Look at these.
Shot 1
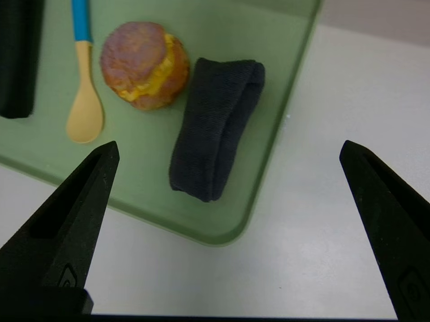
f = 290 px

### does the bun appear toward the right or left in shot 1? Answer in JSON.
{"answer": "left"}

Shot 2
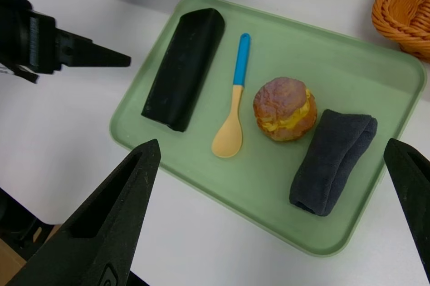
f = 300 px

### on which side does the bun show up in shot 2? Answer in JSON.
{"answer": "right"}

